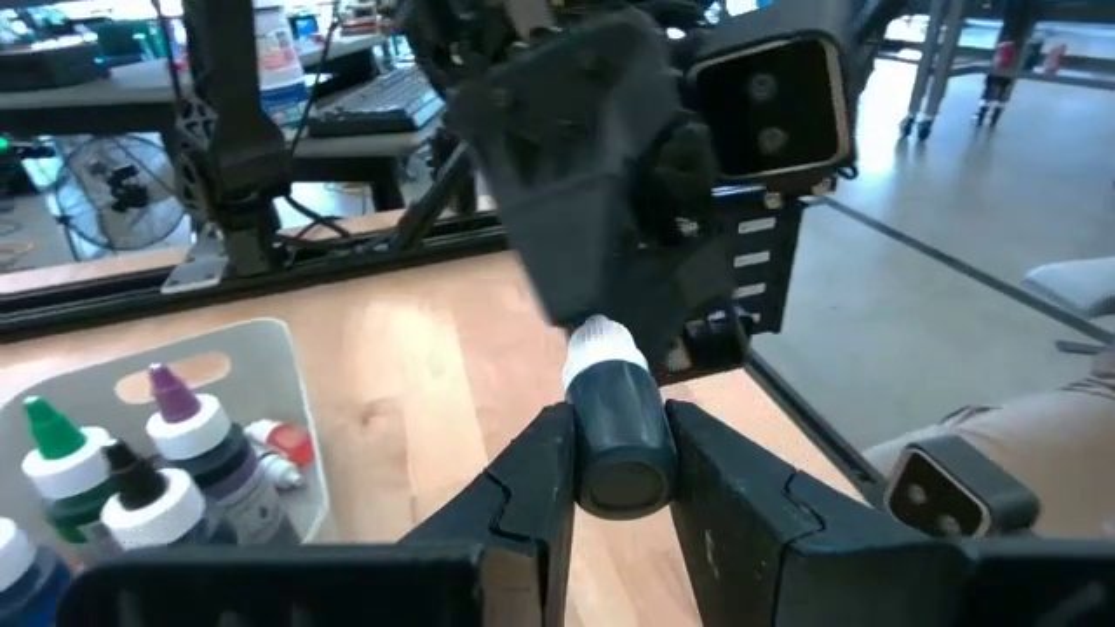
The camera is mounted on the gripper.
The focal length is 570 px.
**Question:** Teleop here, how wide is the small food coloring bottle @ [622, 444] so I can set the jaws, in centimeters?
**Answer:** 1.6 cm.

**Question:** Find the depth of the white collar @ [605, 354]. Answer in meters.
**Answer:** 0.111 m.

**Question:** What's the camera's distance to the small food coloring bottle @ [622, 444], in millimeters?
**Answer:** 92 mm.

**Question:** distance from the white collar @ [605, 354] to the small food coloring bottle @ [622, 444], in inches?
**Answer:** 0.9 in.

